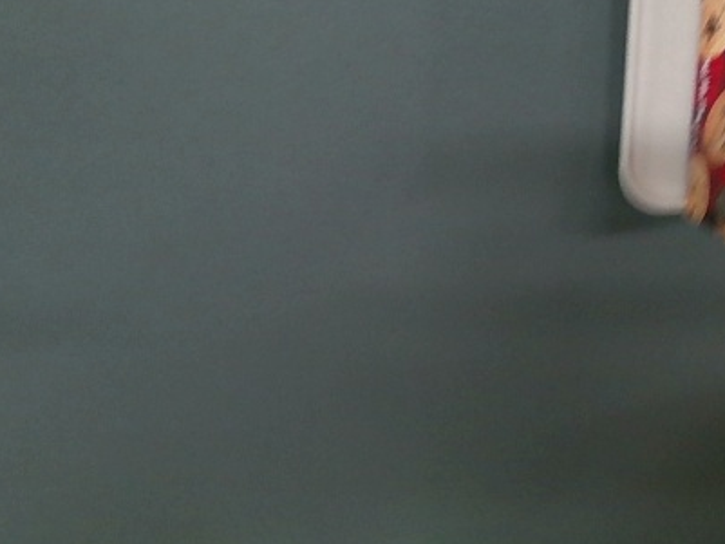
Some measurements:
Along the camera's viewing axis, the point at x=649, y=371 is 540 millimeters out.
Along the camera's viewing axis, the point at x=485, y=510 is 611 millimeters out.
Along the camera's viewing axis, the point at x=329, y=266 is 526 millimeters out.
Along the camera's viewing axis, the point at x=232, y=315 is 550 millimeters out.
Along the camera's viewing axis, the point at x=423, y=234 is 510 millimeters out.
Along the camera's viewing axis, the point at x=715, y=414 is 551 millimeters out.
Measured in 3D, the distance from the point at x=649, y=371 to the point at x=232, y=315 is 333 millimeters.
